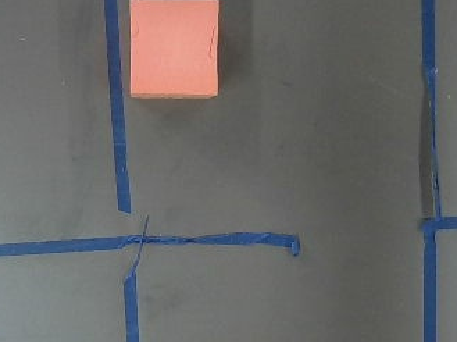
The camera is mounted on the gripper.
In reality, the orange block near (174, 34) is 5.7cm wide.
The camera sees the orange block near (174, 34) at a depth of 42.9cm.
